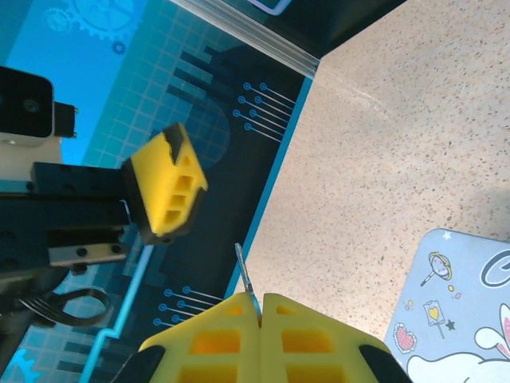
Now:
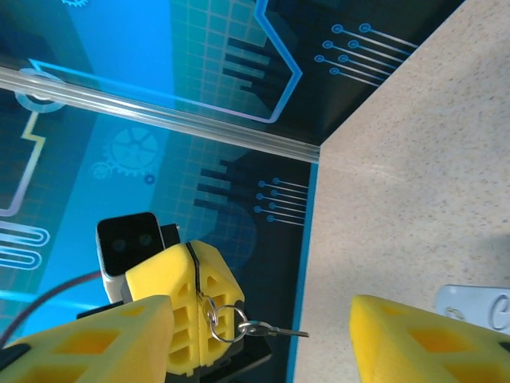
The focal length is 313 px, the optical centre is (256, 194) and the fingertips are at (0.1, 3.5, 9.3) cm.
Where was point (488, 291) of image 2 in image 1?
[492, 244]
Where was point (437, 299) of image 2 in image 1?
[423, 240]
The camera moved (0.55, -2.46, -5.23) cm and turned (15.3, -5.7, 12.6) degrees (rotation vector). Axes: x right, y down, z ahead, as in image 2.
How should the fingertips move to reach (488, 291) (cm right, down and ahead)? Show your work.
In image 1: (492, 244)
Lens distortion: small
With the camera's turn undone = (492, 244) rotated by (-15.3, 5.7, -12.6) degrees = (578, 277)
Disparity in x = 578 - 488 = 90 px
Pixels from centre = 578 - 256 = 322 px
Depth = (focal length * move right - pixels from centre * move ahead) / disparity = (313 * 0.55 - 322 * (-5.23)) / 90 = (172.15 - (-1684.06)) / 90 = 1856.21 / 90 = 20.6 cm
Right of the camera ~ 15.5 cm
Down from the camera ~ 6.5 cm
Offset = (right, down, depth) - fingertips = (15.5, 6.5, 20.6) - (0.1, 3.5, 9.3) = (15.4, 3.0, 11.3) cm
If I closed now, would that point be between the fingertips? no
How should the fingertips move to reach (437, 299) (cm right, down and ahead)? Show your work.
In image 1: (423, 240)
Lens distortion: small
With the camera's turn undone = (423, 240) rotated by (-15.3, 5.7, -12.6) degrees = (495, 289)
Disparity in x = 495 - 437 = 58 px
Pixels from centre = 495 - 256 = 239 px
Depth = (focal length * move right - pixels from centre * move ahead) / disparity = (313 * 0.55 - 239 * (-5.23)) / 58 = (172.15 - (-1249.97)) / 58 = 1422.12 / 58 = 24.5 cm
Right of the camera ~ 14.4 cm
Down from the camera ~ 8.3 cm
Offset = (right, down, depth) - fingertips = (14.4, 8.3, 24.5) - (0.1, 3.5, 9.3) = (14.3, 4.8, 15.2) cm
If I closed now, would that point be between the fingertips? no
